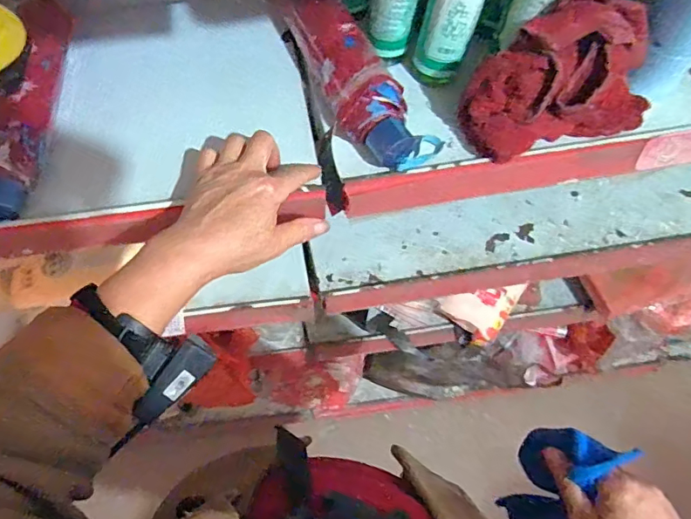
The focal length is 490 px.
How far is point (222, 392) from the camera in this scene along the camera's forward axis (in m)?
0.934

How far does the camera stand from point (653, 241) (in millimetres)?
808

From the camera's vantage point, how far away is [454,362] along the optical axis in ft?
3.555

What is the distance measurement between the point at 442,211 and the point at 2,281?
2.116ft

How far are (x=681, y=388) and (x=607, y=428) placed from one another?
0.699 feet

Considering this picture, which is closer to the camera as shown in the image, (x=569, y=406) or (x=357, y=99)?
(x=357, y=99)

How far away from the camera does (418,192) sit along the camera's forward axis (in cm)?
47.3

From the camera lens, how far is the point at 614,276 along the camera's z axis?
3.269 feet

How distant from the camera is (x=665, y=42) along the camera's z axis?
489 mm

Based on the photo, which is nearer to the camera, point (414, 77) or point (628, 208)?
point (414, 77)

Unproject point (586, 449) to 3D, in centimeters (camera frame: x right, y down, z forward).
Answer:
(19.2, 15.5, 44.2)

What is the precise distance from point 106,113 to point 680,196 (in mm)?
850

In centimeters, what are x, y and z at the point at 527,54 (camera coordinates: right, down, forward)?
(14.9, -17.3, 44.2)

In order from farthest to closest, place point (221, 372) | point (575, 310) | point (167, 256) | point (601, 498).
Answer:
point (575, 310)
point (221, 372)
point (601, 498)
point (167, 256)

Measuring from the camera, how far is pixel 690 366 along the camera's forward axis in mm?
1440

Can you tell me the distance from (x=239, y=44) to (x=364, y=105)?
0.180m

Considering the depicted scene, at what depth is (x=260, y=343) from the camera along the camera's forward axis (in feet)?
3.090

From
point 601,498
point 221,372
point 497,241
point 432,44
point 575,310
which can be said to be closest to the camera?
point 601,498

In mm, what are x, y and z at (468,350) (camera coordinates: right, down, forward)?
(245, 186, 1072)

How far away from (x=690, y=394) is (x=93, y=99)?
5.240 feet

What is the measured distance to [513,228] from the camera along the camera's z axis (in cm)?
80.9

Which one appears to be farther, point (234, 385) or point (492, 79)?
point (234, 385)

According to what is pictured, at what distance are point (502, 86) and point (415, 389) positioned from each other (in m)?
0.825
